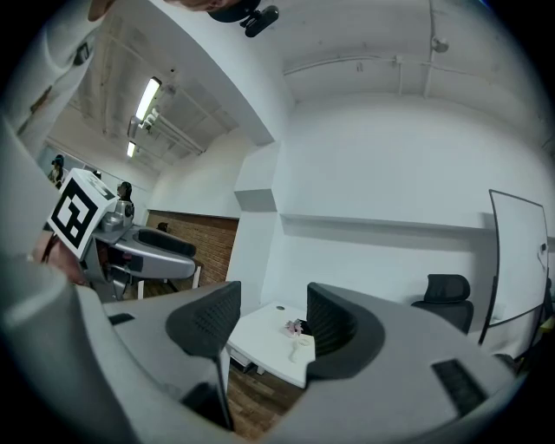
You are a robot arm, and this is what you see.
How far into the scene is pixel 338,320, counting from the camera? Give it in mm.
66
Give the depth of pixel 229,115 relative to the camera. Give it in mm.
1837
depth from camera for pixel 263,187
Give it in mm.
1000
